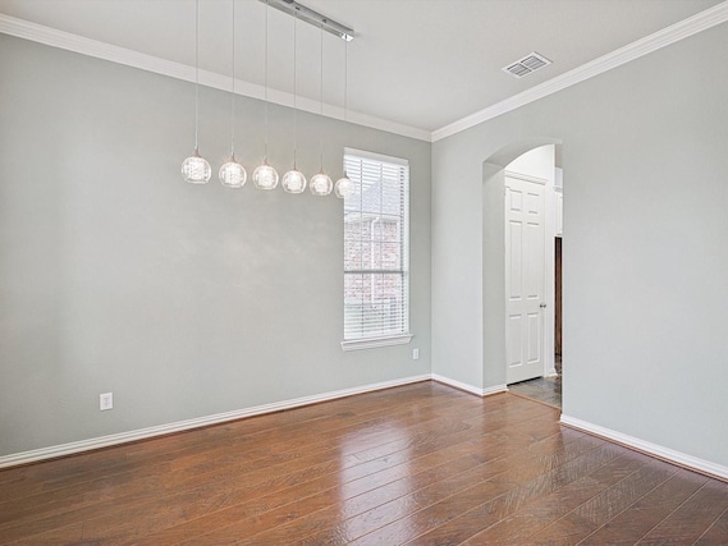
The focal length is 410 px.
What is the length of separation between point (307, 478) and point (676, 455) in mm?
2547

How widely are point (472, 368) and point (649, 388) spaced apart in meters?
1.73

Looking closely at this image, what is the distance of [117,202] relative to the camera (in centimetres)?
309

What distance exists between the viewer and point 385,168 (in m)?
4.62

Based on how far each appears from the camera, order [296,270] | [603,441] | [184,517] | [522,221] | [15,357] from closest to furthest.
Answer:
[184,517] → [15,357] → [603,441] → [296,270] → [522,221]

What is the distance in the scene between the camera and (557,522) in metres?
2.22

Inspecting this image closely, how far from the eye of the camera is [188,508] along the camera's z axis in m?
2.32

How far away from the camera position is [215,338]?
3.52 meters

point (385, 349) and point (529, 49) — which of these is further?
point (385, 349)

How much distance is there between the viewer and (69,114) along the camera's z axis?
9.61 feet

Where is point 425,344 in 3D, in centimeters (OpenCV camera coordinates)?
(74, 86, 495)

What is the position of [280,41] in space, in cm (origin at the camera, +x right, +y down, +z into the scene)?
(-62, -172, 303)

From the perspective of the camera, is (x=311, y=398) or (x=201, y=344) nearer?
(x=201, y=344)

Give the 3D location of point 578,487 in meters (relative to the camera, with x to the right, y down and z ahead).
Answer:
(1.33, 1.33, 2.57)

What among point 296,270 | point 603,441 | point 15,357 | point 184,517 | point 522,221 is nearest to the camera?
point 184,517

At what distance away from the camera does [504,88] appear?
3786mm

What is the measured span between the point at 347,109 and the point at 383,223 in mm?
1253

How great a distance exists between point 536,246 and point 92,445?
494 centimetres

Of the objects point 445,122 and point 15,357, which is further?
point 445,122

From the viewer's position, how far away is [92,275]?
9.83ft

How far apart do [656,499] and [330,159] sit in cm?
366

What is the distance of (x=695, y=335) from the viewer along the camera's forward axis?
281cm

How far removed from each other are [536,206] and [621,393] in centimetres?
260
